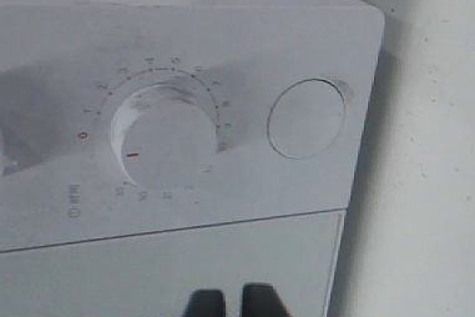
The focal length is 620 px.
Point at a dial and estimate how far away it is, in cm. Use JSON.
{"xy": [162, 130], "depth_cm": 21.9}
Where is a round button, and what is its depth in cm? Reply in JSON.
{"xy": [307, 117], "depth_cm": 25.4}
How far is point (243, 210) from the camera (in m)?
0.27
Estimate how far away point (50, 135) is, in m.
0.22
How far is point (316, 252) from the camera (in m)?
0.29
